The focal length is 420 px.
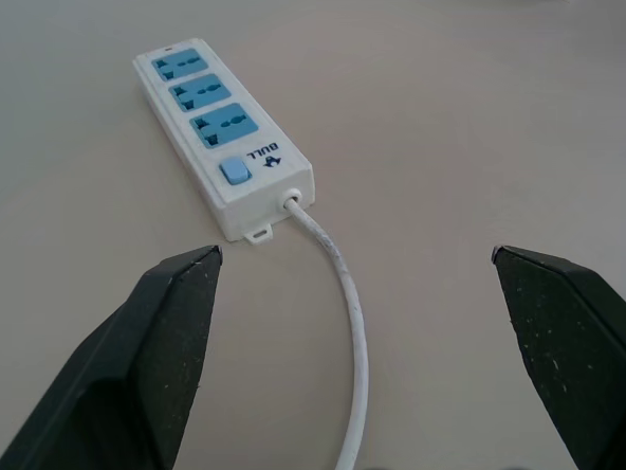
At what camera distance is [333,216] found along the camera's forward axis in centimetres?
25.2

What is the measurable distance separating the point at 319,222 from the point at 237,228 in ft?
0.167

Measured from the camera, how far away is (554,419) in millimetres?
77

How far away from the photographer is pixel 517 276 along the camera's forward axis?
9.0 centimetres

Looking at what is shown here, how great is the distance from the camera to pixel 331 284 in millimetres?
221

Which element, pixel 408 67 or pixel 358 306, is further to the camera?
pixel 408 67

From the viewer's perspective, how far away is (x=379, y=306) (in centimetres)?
21.3

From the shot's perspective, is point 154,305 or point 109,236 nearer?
point 154,305

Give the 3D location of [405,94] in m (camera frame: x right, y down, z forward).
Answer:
(0.071, -0.108, 0.319)

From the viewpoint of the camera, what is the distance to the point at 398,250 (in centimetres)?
23.4

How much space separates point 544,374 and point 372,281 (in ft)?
0.469

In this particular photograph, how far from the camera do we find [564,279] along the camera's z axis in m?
0.074

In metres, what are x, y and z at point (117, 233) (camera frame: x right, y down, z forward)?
(-0.118, -0.001, 0.253)

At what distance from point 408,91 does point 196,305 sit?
286 millimetres

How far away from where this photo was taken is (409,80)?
1.077 feet

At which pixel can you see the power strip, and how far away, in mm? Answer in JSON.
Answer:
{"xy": [219, 133], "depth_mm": 238}

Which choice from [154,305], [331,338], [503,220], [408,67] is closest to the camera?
[154,305]

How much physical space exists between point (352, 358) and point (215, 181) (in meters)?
0.112
